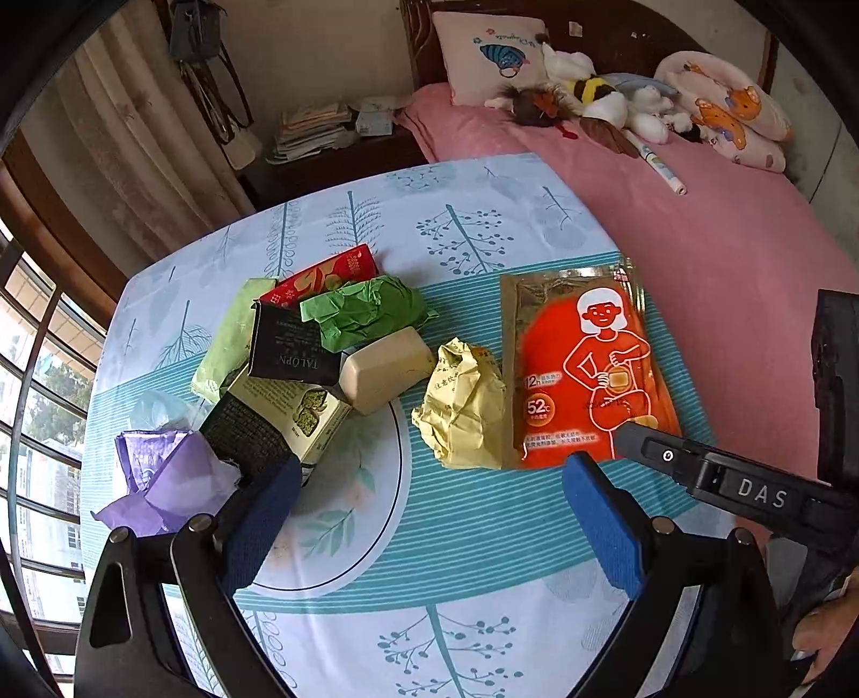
I need the width of the green paper seen at x=362, y=311. Tell me briefly.
=> Something like 1.5 inches.
Who is nearer to the camera, the green paper seen at x=362, y=311 or the red packet seen at x=353, y=265? Tell me briefly.
=> Pretty sure it's the green paper.
If I'm looking through this camera, how far away is the black card seen at x=288, y=350? Tell me briefly.
=> 7.2 inches or so.
Compute the norm of the vector from the black card seen at x=288, y=350 to the red packet seen at x=353, y=265. Tell me briefly.
=> 3.2 inches
